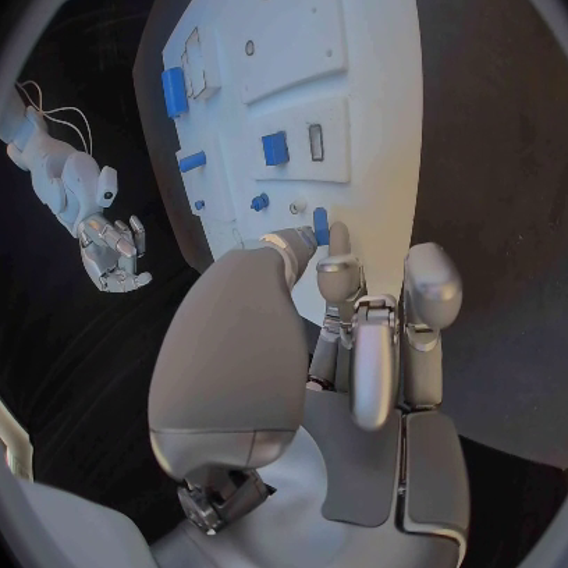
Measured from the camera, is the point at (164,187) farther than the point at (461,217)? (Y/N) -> Y
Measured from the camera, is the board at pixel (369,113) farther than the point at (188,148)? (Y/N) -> N
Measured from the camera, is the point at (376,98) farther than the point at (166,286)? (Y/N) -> N
